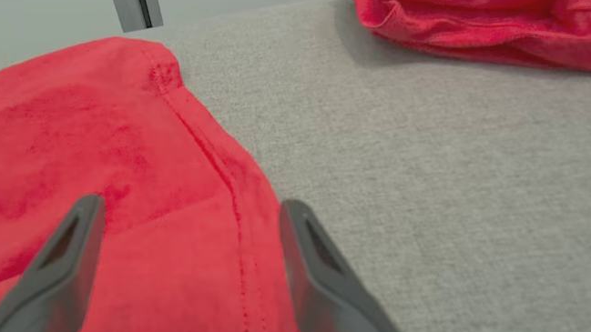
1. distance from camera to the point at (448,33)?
25.6 cm.
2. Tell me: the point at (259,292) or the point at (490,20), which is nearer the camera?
The point at (259,292) is nearer the lens.
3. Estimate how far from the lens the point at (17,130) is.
I'd say 19.2 cm.
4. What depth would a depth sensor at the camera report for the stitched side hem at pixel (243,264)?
Around 15.3 cm.
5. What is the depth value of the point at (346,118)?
Looks like 22.7 cm.
